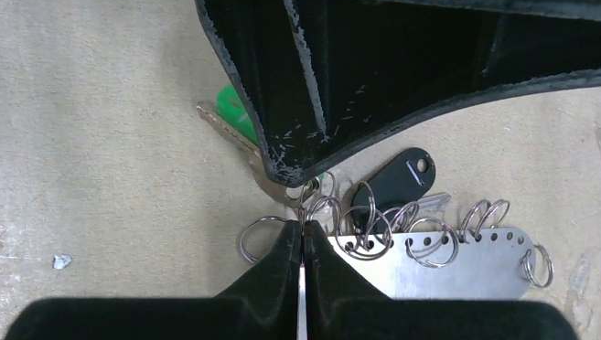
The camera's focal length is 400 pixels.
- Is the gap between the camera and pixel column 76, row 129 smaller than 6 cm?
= No
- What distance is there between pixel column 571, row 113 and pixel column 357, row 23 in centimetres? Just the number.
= 18.2
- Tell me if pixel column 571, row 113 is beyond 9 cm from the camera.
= Yes
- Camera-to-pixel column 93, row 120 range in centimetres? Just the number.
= 13.7
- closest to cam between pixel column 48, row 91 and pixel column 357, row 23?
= pixel column 357, row 23
